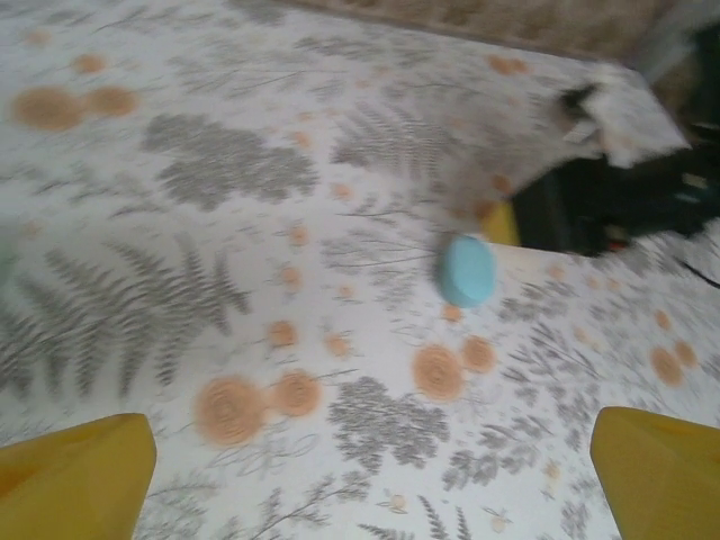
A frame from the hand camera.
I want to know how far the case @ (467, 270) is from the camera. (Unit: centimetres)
34.3 centimetres.
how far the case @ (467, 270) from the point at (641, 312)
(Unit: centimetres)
23.3 centimetres.
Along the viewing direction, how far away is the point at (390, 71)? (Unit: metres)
0.468 metres.
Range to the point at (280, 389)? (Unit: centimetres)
27.2 centimetres.
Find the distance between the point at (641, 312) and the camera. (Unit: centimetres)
44.6 centimetres.
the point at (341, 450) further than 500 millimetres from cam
No.
